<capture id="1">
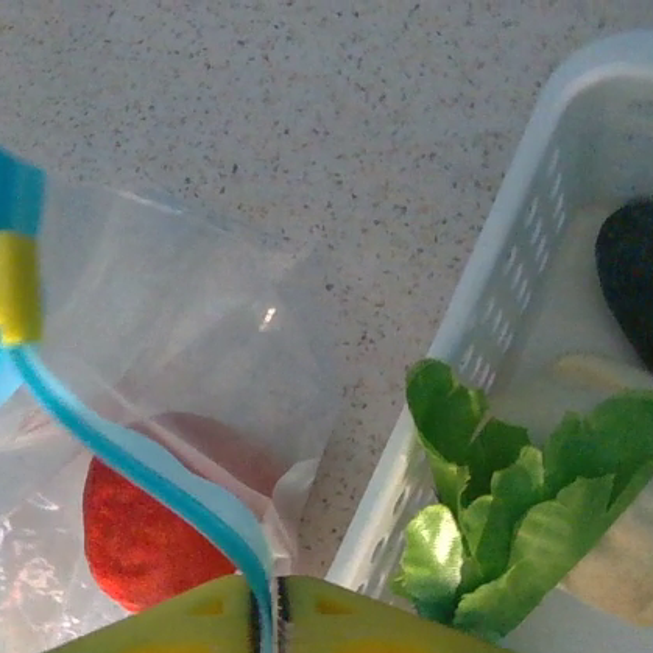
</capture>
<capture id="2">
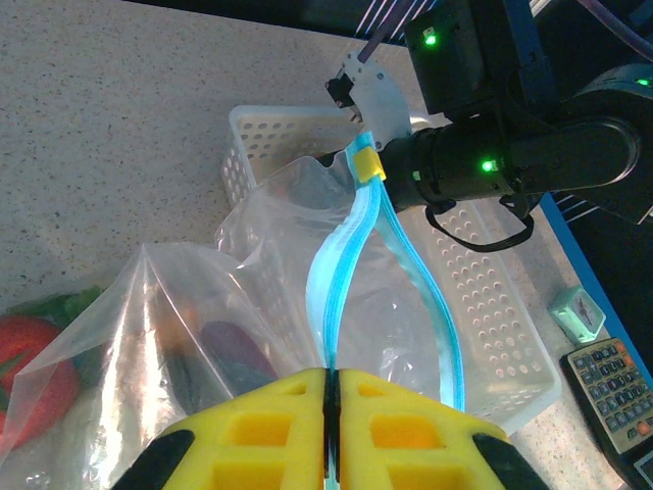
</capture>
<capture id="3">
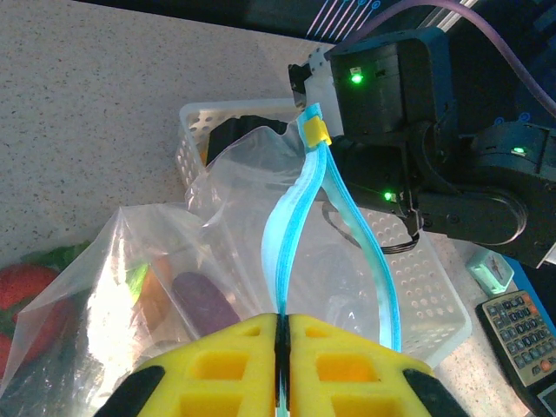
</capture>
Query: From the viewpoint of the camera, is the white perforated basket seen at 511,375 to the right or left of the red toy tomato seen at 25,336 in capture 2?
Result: right
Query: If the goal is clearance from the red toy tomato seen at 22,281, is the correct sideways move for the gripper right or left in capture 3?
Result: right
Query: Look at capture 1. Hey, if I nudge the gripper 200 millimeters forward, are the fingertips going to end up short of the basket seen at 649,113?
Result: no
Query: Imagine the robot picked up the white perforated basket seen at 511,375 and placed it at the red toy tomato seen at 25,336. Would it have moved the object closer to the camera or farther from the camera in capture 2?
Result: closer
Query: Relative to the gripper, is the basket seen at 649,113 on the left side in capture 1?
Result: no
